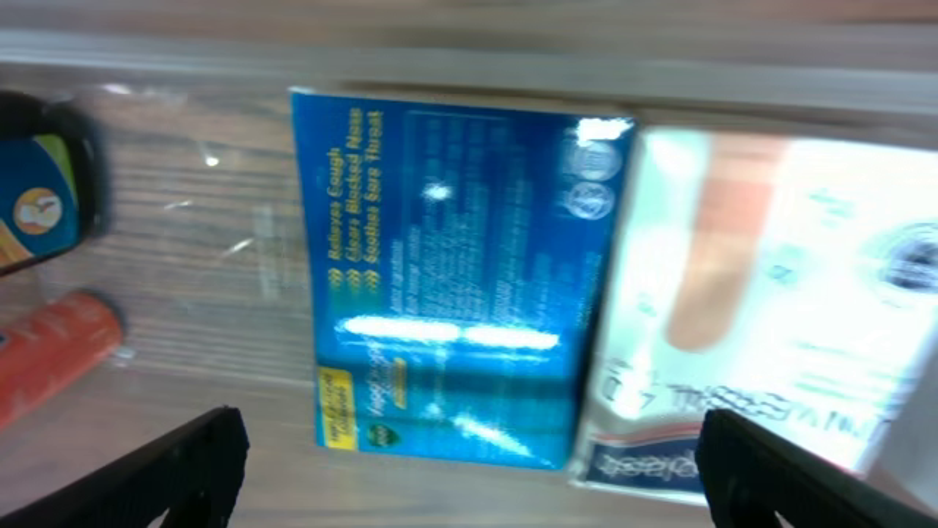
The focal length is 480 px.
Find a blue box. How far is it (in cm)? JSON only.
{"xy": [463, 197], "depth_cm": 12.1}
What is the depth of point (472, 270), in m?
0.128
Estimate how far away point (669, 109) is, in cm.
14.3
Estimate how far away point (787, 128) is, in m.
0.143
